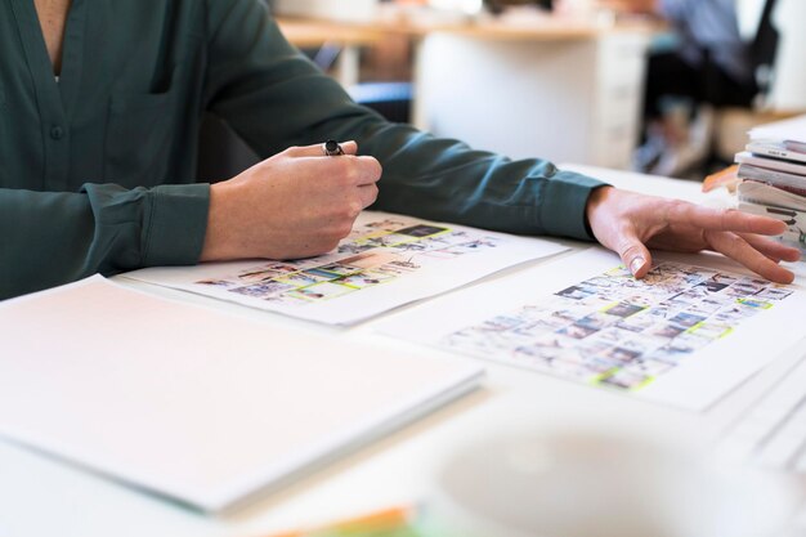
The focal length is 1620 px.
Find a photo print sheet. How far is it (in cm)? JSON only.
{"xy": [359, 269], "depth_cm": 122.7}
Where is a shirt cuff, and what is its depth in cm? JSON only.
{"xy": [175, 224], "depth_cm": 121.8}
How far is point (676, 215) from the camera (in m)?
1.288
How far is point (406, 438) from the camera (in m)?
0.925
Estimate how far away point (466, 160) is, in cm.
144.6
